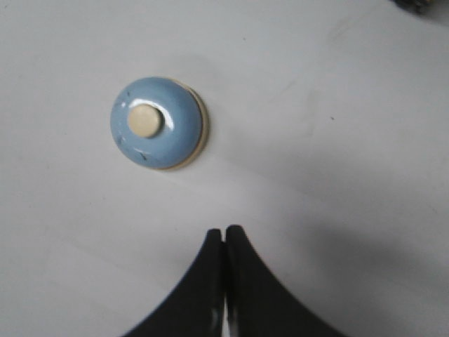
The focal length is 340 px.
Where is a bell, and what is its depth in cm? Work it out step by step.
Position in the image: (156, 123)
Opposite edges: (111, 123), (208, 123)
Size in the image = 208 - 111 = 97 px
Real size ~ 6.3 cm
Distance = focal length * real size / size in the image = 340 * 6.3 / 97 = 22.1 cm
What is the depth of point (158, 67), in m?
0.246
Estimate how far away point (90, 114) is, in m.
0.251
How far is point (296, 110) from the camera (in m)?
0.239
